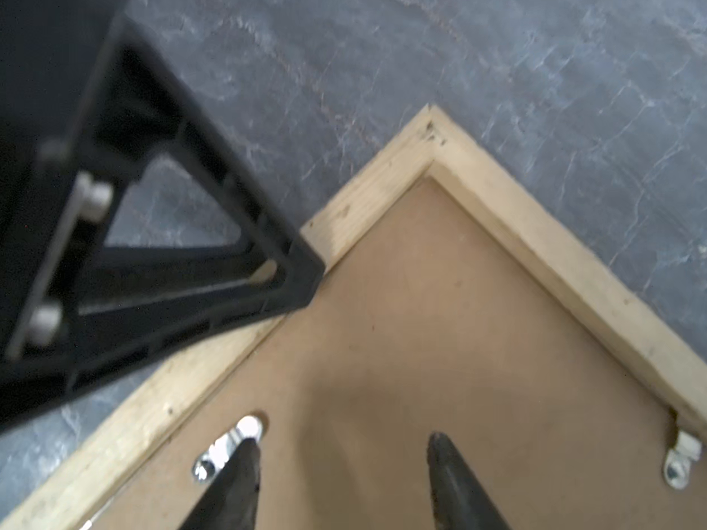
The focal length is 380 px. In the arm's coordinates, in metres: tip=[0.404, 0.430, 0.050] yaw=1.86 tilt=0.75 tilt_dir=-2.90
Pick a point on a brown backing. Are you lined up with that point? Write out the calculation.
Brown backing: pixel (430, 341)
Where the gripper would land if it went straight down: (336, 440)
Error right in the image ~ 0.031 m
Error up in the image ~ 0.027 m
Image right, in the arm's axes = (cos(yaw), sin(yaw)) = (cos(1.86), sin(1.86)) = (-0.285, 0.958)
Image up, in the arm's axes = (-sin(yaw), cos(yaw)) = (-0.958, -0.285)
Move = error right * image right + error up * image up = 0.031 * (-0.285, 0.958) + 0.027 * (-0.958, -0.285) = (-0.035, 0.022) m
Goal = tip + move = (0.404, 0.430) + (-0.035, 0.022) = (0.369, 0.452) m
Length of the move = sqrt((-0.035)**2 + 0.022**2) = 0.041 m
Lined up (within 0.02 m)? 0.041 >= 0.02, so no
